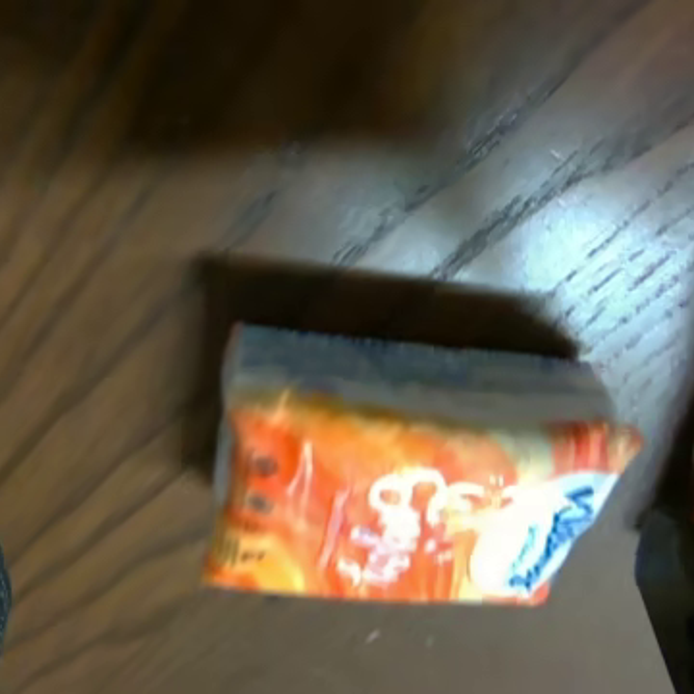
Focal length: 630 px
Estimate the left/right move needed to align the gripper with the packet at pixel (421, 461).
1.9 centimeters right

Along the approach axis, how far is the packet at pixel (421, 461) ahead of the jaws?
roughly 1.6 centimeters

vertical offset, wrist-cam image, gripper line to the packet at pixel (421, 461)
0.9 centimeters up

